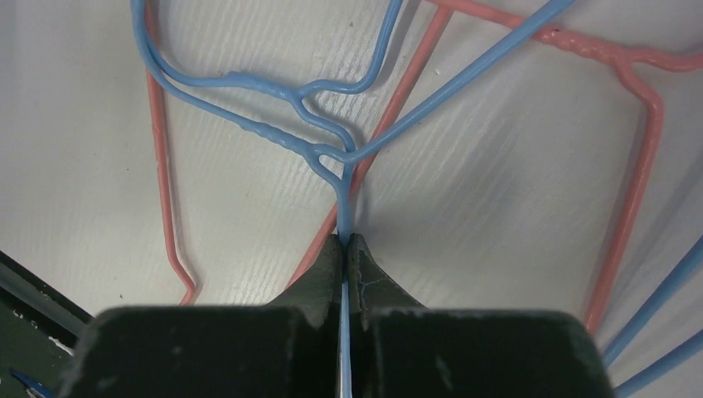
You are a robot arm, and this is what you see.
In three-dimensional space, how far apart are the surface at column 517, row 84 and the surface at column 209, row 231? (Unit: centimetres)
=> 14.7 centimetres.
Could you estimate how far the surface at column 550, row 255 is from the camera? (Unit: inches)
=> 5.1 inches.
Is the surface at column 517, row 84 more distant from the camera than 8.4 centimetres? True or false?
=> True.
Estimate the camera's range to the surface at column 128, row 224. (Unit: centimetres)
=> 19.2 centimetres.
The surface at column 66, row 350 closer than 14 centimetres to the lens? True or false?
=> False.
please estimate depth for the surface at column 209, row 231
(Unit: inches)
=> 6.9 inches.
